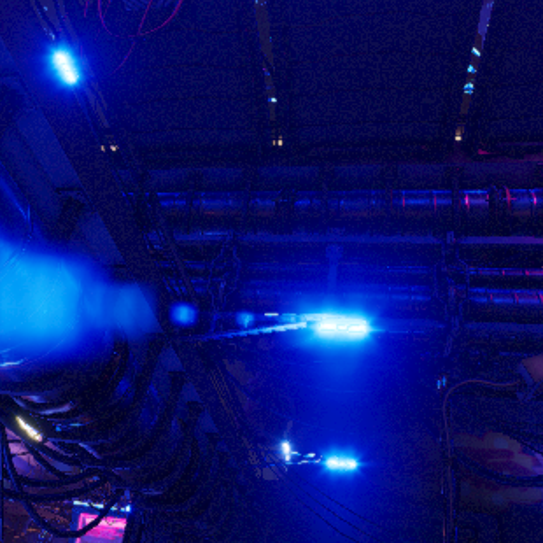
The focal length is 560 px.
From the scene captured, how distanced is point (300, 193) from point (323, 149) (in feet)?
3.92

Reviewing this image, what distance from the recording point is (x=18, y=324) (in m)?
5.66

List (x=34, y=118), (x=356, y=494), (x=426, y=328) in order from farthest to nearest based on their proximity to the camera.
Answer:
(x=356, y=494) → (x=426, y=328) → (x=34, y=118)

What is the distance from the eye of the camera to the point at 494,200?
13651 mm

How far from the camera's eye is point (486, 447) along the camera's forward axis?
23.7 m

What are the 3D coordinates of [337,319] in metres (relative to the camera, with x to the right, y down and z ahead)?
(1.04, 0.82, 9.31)

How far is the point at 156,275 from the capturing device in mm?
8760

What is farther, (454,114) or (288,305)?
(454,114)

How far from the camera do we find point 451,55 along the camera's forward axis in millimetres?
12518

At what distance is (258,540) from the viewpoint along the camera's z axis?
65.9ft

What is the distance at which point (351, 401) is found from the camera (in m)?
25.1

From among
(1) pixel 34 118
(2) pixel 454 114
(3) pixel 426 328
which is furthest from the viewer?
(2) pixel 454 114

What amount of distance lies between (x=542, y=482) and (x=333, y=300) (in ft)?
17.4

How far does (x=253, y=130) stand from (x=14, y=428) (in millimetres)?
9427

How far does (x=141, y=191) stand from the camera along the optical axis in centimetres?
871

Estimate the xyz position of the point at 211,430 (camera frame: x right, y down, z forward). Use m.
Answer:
(-1.49, 3.83, 13.12)

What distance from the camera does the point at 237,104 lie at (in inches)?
550

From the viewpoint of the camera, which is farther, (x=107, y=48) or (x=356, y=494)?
(x=356, y=494)

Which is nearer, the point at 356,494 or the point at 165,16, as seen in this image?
the point at 165,16

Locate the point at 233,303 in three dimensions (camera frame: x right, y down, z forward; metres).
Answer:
(-0.92, 0.78, 12.93)

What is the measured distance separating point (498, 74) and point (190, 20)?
6.63 meters

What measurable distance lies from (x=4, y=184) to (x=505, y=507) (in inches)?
904

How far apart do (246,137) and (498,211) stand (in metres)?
6.30
